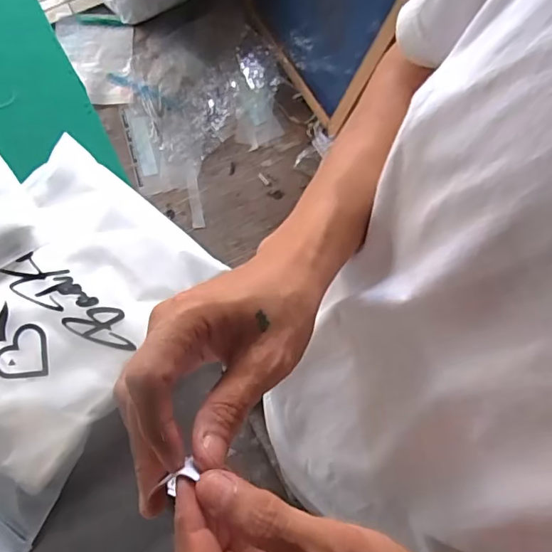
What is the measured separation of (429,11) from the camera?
0.348m

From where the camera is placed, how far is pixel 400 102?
37.0 centimetres

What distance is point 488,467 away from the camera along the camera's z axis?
269mm

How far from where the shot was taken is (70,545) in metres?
0.476

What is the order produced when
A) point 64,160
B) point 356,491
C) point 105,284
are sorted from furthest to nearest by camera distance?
1. point 64,160
2. point 105,284
3. point 356,491

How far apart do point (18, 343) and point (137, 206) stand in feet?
0.649

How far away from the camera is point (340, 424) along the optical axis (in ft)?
1.205

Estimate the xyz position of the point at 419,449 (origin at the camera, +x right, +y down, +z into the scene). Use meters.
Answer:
(0.080, 0.102, 0.311)

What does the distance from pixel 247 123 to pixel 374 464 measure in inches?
51.55

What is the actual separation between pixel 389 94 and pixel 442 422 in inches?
8.67

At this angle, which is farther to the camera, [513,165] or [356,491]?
[356,491]

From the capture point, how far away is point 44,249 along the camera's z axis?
0.534 m

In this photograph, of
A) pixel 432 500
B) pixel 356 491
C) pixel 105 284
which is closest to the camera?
pixel 432 500

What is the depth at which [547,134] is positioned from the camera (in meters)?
0.222

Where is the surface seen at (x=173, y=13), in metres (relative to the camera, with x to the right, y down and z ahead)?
(-0.325, -0.790, 1.603)

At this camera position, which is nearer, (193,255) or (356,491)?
(356,491)

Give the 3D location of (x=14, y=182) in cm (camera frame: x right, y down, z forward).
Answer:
(-29.9, -10.6, 55.9)

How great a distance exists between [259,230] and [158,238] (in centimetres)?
92.8

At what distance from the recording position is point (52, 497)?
0.476 metres

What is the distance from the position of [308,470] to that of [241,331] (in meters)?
0.193

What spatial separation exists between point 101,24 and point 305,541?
1.711 meters

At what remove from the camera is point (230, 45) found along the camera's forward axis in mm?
1672
